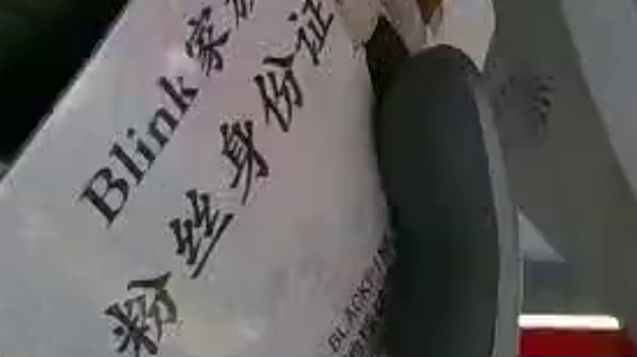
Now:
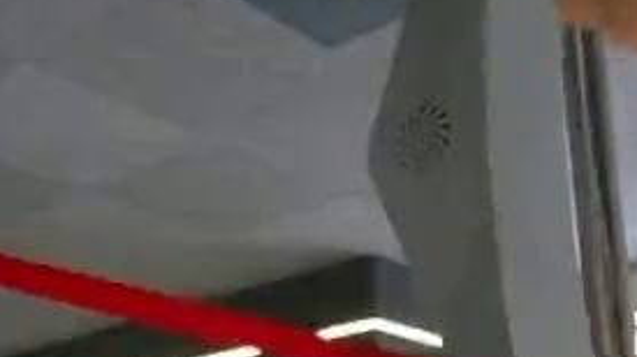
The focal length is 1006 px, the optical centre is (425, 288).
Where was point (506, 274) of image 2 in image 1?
out of view
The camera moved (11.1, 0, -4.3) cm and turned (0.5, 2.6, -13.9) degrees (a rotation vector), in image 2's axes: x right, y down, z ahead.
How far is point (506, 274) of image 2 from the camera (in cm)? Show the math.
In image 1: out of view, so can't triangulate
Depth ≈ 118.2 cm
